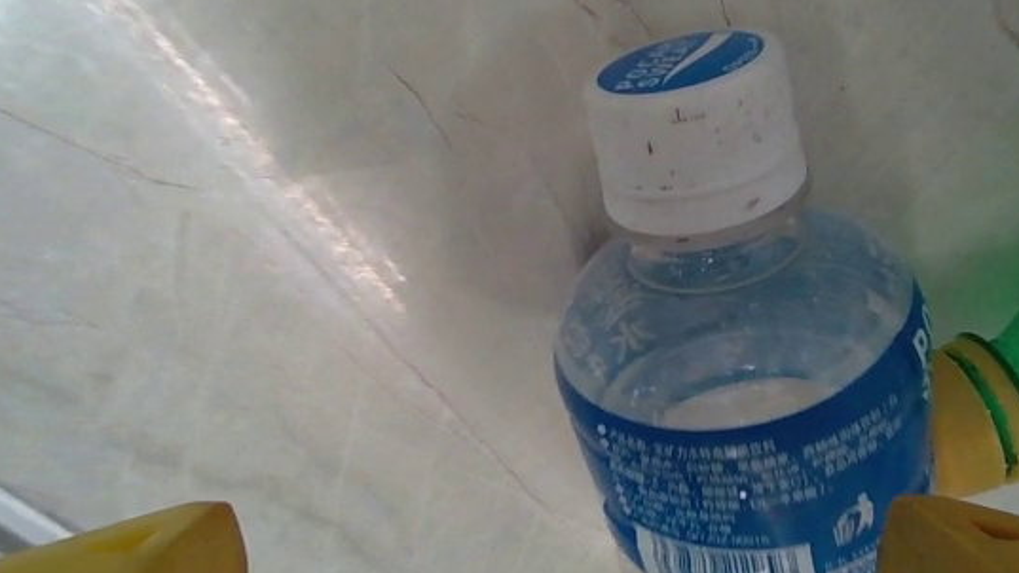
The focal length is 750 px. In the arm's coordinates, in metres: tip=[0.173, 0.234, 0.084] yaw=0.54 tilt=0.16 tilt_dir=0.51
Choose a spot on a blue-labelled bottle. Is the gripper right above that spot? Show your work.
Blue-labelled bottle: at (750, 429)
Spot straight below the gripper: (502, 275)
Offset right in the image ≈ 0.029 m
Offset up in the image ≈ 0.005 m, ignoring height (the point only appears below the landing spot because of the viewpoint)
Image right, in the arm's axes = (cos(yaw), sin(yaw)) = (cos(0.54), sin(0.54)) = (0.858, 0.514)
Image up, in the arm's axes = (-sin(yaw), cos(yaw)) = (-0.514, 0.858)
Move = offset right · image right + offset up · image up = 0.029 · (0.858, 0.514) + 0.005 · (-0.514, 0.858) = (0.022, 0.019) m
Target = tip + move = (0.173, 0.234) + (0.022, 0.019) = (0.195, 0.253) m
Distance to move = √(0.022² + 0.019²) = 0.029 m
Lined up (within 0.02 m)? 0.029 ≥ 0.02, so no
